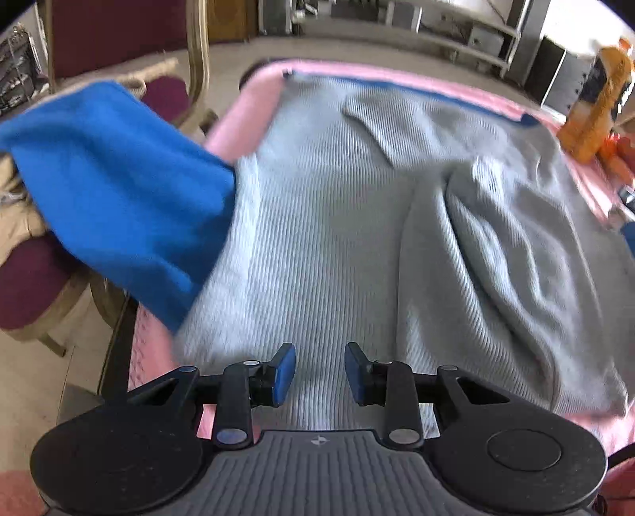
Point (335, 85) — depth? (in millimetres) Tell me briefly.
Around 329 millimeters.

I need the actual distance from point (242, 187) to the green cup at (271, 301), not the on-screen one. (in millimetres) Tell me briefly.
This photo doesn't show any green cup.

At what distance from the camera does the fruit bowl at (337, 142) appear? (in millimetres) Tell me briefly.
I can't find the fruit bowl in this picture.

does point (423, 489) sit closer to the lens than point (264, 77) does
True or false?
True

